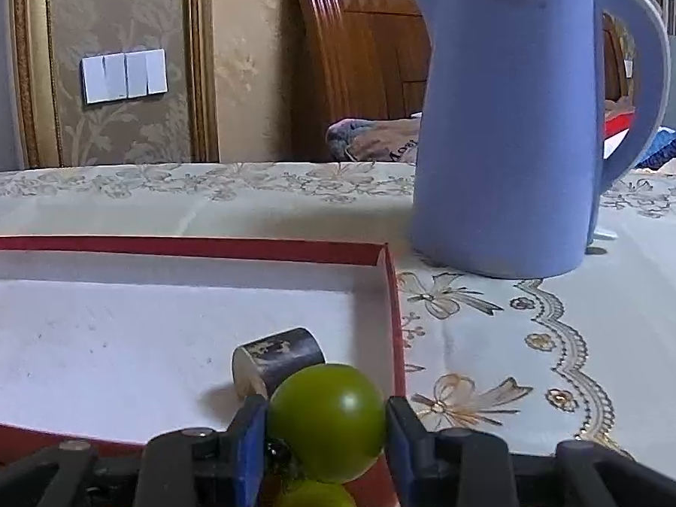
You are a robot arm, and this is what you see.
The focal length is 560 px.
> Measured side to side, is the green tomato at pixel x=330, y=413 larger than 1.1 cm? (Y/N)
Y.
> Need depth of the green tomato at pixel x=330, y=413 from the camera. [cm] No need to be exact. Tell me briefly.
Roughly 13 cm.
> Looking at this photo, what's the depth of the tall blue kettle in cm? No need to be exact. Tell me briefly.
The camera is 38 cm from the tall blue kettle.
